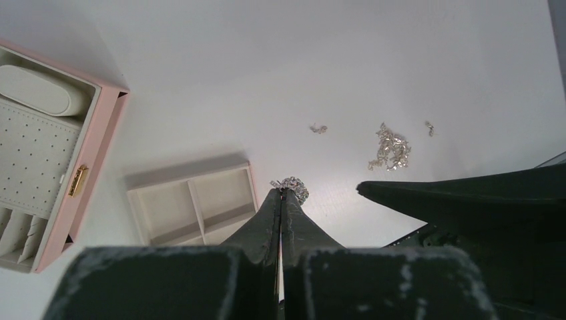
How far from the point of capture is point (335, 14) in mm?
412

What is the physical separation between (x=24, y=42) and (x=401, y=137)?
0.531 m

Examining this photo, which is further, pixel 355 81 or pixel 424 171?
pixel 424 171

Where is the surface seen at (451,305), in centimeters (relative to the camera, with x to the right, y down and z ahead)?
(1.8, 1.5, 3.0)

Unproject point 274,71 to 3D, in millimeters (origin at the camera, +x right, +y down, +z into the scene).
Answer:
(-14, -128, 410)

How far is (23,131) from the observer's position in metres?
0.300

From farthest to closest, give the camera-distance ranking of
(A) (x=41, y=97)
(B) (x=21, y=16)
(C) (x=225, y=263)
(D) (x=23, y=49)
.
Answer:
(B) (x=21, y=16) > (D) (x=23, y=49) > (A) (x=41, y=97) > (C) (x=225, y=263)

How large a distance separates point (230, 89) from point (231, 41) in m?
0.065

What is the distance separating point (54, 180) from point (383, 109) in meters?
0.442

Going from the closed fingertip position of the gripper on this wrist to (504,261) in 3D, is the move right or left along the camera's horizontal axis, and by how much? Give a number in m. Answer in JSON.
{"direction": "right", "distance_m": 0.122}

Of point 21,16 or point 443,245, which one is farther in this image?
point 443,245

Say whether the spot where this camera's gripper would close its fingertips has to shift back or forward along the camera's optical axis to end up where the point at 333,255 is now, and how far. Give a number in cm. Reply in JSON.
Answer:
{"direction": "back", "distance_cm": 11.6}

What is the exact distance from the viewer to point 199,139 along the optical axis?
40.6 centimetres

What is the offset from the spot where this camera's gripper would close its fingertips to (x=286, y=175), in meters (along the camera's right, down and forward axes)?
(0.004, 0.004, 0.288)

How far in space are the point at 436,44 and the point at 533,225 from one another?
1.265 feet

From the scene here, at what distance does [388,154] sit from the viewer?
1.516 feet

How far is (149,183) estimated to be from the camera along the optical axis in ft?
1.325

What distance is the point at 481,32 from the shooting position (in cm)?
45.8

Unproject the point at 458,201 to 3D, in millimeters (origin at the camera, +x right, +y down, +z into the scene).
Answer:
(95, 22, 155)

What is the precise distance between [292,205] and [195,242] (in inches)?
13.46

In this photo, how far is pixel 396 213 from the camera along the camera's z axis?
1.586ft

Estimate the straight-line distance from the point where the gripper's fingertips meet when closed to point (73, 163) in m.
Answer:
0.278

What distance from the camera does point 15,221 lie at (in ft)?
1.022

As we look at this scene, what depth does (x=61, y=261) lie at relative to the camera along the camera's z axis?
398 mm

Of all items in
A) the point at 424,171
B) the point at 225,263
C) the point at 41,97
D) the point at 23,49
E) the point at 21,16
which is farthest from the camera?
the point at 424,171

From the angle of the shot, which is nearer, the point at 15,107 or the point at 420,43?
the point at 15,107

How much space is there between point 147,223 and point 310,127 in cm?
27.4
